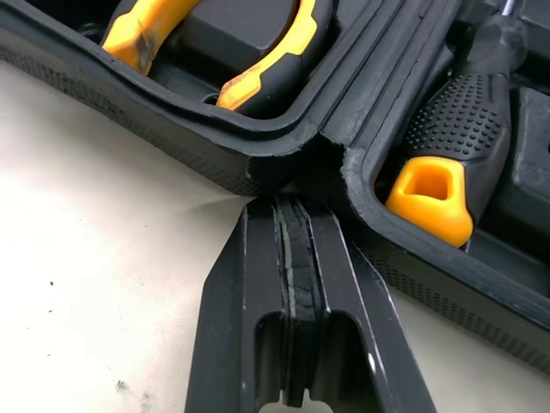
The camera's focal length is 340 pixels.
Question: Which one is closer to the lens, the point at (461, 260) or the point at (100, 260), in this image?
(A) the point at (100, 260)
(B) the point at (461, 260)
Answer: (B)

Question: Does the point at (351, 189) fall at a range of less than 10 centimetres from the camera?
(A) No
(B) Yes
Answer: (B)

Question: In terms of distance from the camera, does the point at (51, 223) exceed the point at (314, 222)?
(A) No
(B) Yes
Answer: (B)

